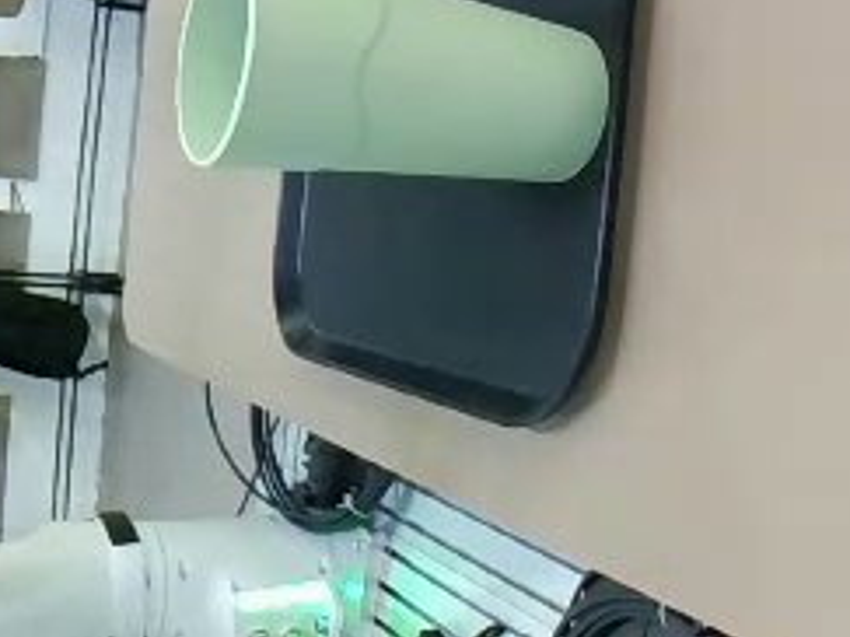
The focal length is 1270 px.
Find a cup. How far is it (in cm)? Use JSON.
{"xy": [316, 68], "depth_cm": 43.4}
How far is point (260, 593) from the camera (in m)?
1.008
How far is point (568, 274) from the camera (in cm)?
51.9
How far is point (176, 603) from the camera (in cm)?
99.6
